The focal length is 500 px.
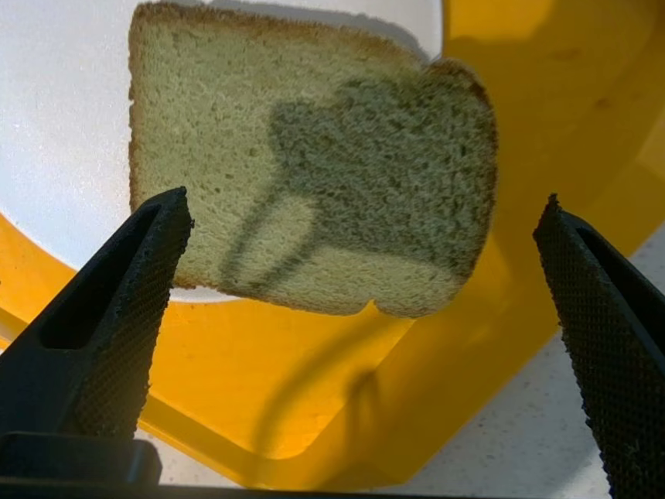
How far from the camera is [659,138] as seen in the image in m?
0.145

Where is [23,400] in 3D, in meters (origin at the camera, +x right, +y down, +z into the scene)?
(-0.041, 0.020, 0.065)

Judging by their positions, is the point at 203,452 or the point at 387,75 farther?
the point at 203,452

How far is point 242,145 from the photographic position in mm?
167

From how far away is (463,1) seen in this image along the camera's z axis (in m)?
0.168

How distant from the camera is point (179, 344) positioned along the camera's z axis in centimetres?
24.5

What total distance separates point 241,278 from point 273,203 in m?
0.032

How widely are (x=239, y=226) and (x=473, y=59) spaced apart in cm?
10.1

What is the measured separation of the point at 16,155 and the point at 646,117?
0.742 ft

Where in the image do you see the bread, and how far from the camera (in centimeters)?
(282,160), 16.8 centimeters

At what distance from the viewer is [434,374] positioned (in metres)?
0.203

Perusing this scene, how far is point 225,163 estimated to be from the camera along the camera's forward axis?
170 millimetres

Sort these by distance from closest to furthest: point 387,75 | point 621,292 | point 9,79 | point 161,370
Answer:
point 621,292, point 387,75, point 9,79, point 161,370

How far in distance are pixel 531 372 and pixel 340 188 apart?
0.108m

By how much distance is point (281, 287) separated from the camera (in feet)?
0.609

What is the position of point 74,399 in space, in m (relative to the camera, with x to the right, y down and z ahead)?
(-0.035, 0.020, 0.067)

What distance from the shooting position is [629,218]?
0.153m

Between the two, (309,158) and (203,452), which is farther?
(203,452)
